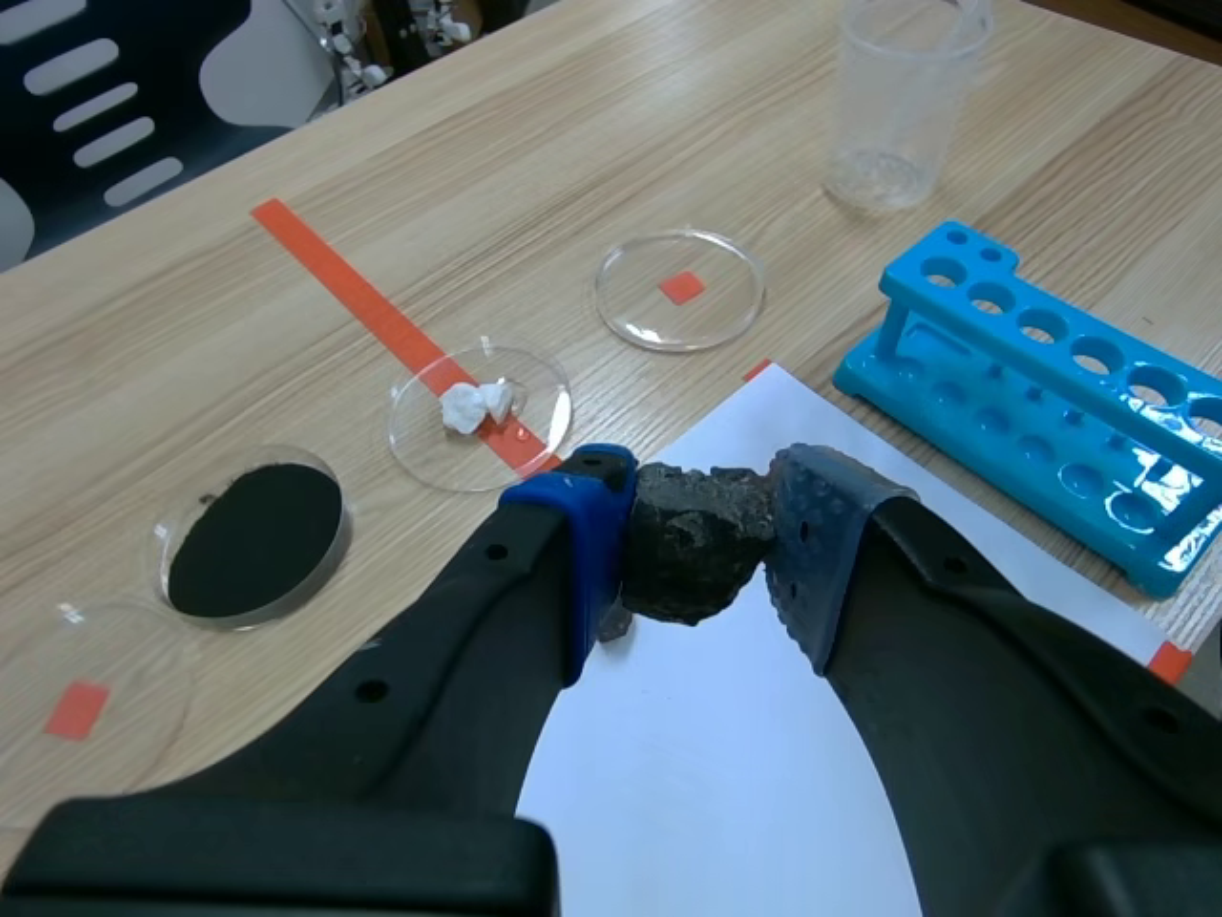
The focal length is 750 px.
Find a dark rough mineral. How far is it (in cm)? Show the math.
Pixel: (701, 533)
Opposite edges: (692, 624), (705, 473)
Span in pixels = √((705 - 692)² + (624 - 473)²) = 152 px
Actual span ≈ 3.1 cm
Depth = focal length · actual span / span in pixels = 750 · 3.1 / 152 = 15.3 cm
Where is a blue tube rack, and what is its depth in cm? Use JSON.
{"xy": [982, 396], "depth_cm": 33.7}
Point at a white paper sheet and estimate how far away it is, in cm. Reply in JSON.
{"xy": [701, 782], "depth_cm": 26.8}
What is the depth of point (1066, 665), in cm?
7.8
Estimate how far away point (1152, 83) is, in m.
0.493
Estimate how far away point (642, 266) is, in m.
0.422
